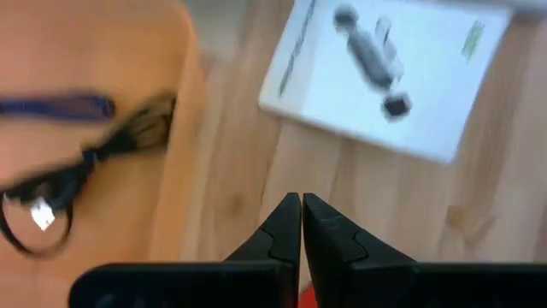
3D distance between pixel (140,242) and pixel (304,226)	143 millimetres.
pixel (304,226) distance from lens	90 millimetres.
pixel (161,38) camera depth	182 millimetres.
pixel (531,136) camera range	199 millimetres.
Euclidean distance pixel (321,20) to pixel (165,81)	112 millimetres.
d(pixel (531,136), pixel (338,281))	223 millimetres.
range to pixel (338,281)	62 millimetres.
